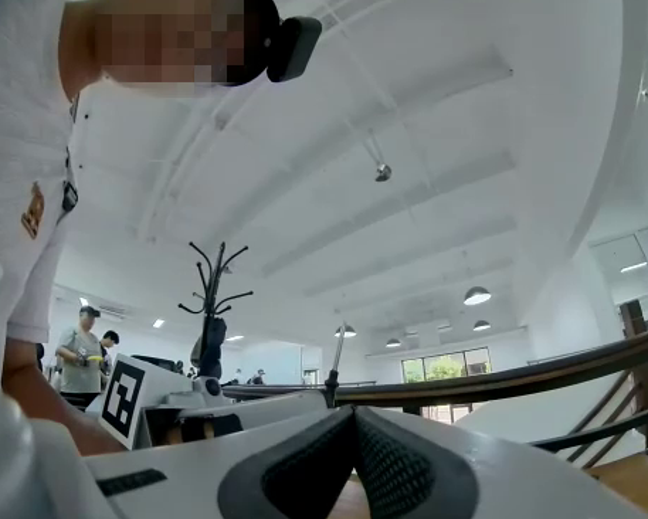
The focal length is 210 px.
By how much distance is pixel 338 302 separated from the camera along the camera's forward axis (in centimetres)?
628.6

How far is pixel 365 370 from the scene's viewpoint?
640.3 cm

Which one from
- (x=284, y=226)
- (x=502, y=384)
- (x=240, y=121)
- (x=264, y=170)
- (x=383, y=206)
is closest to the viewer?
(x=502, y=384)

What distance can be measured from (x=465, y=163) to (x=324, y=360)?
6.466m

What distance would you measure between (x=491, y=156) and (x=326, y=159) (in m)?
2.500

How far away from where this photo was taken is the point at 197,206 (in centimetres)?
364.9

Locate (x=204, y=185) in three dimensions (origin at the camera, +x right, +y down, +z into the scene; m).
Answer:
(-1.919, -1.236, 3.323)

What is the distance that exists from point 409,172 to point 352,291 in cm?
351.2

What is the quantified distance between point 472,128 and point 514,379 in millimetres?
3299

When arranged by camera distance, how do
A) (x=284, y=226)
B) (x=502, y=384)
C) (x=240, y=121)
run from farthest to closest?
(x=284, y=226) > (x=240, y=121) > (x=502, y=384)

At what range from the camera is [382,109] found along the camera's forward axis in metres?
2.420

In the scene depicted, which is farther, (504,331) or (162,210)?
(504,331)

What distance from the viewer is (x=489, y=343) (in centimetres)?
506.6

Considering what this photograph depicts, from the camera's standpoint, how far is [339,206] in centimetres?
380.7

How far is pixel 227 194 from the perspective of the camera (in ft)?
11.584

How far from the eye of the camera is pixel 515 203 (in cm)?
316.6

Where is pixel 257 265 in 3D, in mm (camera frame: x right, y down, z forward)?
(-1615, 131, 5200)

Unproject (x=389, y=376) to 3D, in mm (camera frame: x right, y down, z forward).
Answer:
(2092, 3798, 6107)

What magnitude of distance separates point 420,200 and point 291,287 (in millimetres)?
3927

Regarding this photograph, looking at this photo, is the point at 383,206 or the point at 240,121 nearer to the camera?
the point at 240,121

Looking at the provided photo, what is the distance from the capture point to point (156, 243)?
4109mm

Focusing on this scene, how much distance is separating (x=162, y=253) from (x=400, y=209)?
200.46 inches

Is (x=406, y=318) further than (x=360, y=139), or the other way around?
(x=406, y=318)
